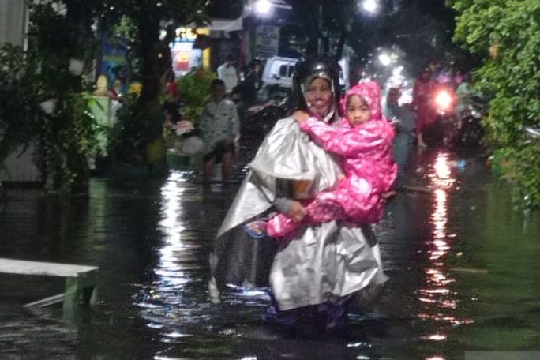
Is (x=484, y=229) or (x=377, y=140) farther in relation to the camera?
(x=484, y=229)

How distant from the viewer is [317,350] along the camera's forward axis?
9709mm

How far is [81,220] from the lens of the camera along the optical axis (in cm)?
1760

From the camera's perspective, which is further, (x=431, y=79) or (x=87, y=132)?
(x=431, y=79)

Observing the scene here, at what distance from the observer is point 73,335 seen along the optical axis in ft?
33.1

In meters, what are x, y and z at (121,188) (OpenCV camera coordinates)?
(-2.07, 0.12, 22.70)

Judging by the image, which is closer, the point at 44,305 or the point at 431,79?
the point at 44,305

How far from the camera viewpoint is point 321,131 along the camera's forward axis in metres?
10.4

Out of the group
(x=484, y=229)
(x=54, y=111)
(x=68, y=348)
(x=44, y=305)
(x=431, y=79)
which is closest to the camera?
(x=68, y=348)

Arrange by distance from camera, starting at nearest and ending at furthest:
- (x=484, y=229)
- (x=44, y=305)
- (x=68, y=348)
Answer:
(x=68, y=348)
(x=44, y=305)
(x=484, y=229)

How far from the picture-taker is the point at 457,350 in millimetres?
9814

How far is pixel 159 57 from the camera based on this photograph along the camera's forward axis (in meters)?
26.7

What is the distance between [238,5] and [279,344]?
39.0m

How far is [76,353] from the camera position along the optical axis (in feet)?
31.0

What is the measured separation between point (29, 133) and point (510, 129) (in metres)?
6.16

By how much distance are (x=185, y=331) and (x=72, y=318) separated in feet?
2.87

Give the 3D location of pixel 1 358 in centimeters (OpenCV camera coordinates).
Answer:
(-152, 101, 923)

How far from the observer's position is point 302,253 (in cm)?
1033

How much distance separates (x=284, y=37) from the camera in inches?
3082

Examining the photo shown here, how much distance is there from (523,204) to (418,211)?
1319mm

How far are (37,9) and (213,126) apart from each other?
3765mm

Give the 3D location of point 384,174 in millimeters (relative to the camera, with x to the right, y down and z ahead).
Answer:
(739, -38, 10407)

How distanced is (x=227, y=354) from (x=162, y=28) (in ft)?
59.3
